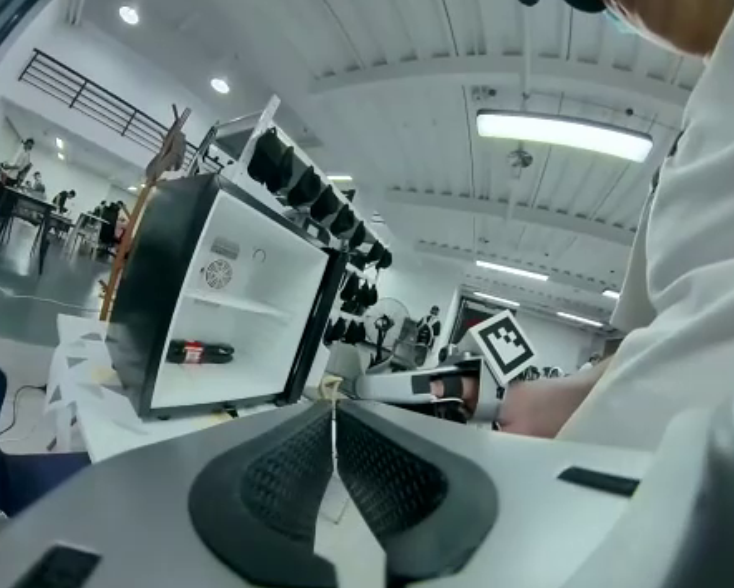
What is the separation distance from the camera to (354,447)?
0.310 ft

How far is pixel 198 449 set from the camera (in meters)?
0.061

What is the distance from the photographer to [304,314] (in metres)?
0.674

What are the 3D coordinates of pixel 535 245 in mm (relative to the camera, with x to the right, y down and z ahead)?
(2602, -725, 3534)

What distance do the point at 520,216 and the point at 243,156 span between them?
3.045 m

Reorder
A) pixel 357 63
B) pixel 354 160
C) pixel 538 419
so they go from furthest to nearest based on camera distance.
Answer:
pixel 354 160 → pixel 357 63 → pixel 538 419

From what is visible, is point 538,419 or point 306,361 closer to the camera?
point 538,419

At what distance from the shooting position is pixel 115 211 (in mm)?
2931

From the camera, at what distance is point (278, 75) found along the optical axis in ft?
5.161

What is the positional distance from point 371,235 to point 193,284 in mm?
1843

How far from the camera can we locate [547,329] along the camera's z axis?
536.1cm

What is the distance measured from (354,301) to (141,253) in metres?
2.041

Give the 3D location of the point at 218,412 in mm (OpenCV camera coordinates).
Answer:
(-330, 276, 481)

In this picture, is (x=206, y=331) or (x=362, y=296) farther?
(x=362, y=296)

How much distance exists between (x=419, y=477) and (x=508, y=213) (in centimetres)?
318.5

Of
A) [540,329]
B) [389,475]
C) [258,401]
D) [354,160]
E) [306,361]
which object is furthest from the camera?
[540,329]

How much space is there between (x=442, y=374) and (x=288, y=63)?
2380mm

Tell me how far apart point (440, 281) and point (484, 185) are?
2.605 meters

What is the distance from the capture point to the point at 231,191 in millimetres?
376

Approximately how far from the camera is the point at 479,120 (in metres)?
1.412

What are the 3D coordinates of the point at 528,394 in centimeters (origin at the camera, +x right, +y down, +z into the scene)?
(17.3, 10.6, 24.0)

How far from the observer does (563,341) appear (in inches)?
204.40

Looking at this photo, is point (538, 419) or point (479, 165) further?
point (479, 165)
